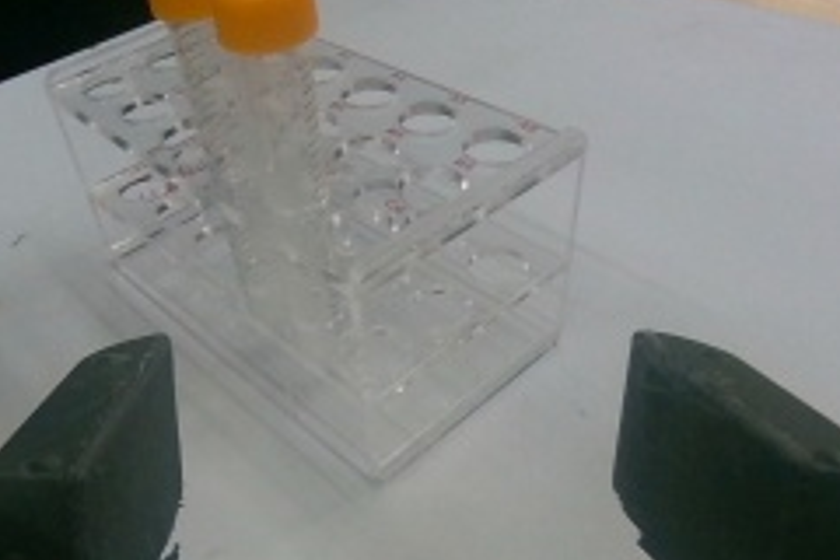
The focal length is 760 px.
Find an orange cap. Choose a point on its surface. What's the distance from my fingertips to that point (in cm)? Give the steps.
Where the fingertips would meet: pixel (405, 439), depth ≈ 11.2 cm
Orange cap: pixel (281, 19), depth ≈ 14.8 cm
Ahead = object depth - fingertip depth = 14.8 - 11.2 = 3.6 cm
Right of the fingertips ≈ -2.1 cm
Down from the fingertips ≈ -8.0 cm
Distance = sqrt(ahead^2 + right^2 + down^2) = sqrt(3.6^2 + (-2.1)^2 + (-8.0)^2) = 9.0 cm
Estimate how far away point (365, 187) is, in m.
0.193
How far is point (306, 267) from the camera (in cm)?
18.2
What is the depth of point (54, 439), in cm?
7.6
